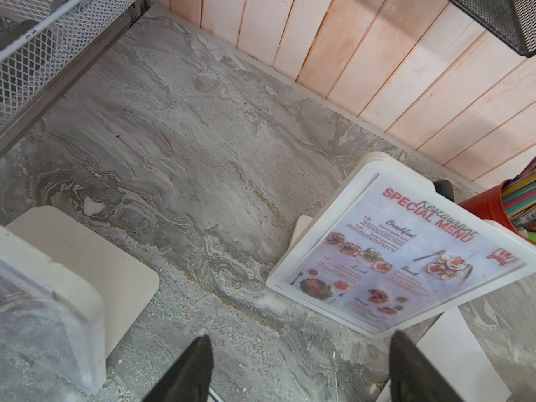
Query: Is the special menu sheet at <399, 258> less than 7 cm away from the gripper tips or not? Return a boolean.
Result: False
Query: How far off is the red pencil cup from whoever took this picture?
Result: It's 39.7 cm away.
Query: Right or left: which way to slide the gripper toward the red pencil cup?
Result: Should be right.
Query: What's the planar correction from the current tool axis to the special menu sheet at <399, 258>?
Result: You'd move 8.9 cm right and 7.8 cm down.
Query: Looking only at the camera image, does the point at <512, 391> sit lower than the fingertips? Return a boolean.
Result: True.
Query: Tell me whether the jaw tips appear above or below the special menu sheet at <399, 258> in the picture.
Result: In the picture, the jaw tips are below the special menu sheet at <399, 258>.
